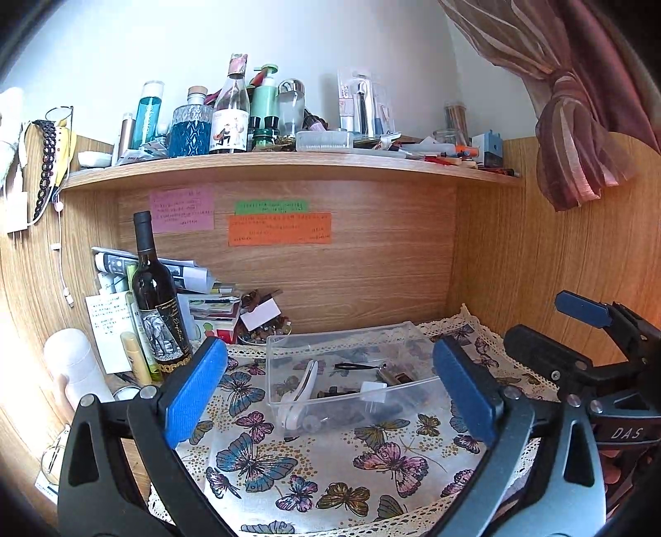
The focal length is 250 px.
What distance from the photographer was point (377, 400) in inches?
10.93

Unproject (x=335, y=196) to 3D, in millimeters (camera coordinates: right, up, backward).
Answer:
(9, 143, -498)

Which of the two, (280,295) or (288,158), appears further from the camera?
(280,295)

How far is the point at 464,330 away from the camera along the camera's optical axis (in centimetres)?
51.2

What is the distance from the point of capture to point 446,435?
0.851 feet

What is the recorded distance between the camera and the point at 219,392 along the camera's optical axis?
0.33 m

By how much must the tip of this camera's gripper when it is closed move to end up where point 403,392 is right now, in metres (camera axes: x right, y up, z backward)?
(0.092, -0.124, -0.153)

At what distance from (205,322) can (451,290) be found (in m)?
0.57

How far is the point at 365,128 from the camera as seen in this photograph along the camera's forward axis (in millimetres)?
436

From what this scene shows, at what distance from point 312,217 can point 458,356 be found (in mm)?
442

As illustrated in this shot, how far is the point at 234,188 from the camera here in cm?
44.8

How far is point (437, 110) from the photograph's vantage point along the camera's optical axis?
51.3 centimetres

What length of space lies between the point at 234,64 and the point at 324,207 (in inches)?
12.66

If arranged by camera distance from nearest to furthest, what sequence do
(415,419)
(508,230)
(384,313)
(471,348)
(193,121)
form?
(193,121), (415,419), (508,230), (471,348), (384,313)

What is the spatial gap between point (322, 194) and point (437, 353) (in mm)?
434

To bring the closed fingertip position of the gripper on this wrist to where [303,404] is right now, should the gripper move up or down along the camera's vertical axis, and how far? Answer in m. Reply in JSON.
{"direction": "down", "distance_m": 0.121}

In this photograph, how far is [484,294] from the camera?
0.48 meters

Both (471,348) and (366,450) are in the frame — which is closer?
(366,450)

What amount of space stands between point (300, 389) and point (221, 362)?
25.1 cm

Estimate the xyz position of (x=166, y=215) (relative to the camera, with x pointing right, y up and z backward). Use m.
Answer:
(-0.331, 0.105, -0.428)

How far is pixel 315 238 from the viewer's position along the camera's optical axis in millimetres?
513

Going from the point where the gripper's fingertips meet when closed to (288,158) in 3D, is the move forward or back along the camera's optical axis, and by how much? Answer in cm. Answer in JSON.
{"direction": "forward", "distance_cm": 13.2}

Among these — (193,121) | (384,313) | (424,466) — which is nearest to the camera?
(424,466)

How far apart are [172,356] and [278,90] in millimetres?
449

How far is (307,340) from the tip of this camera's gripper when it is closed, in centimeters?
31.6

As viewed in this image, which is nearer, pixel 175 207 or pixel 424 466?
pixel 424 466

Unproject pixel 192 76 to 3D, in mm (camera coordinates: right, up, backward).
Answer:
(-299, 412, -369)
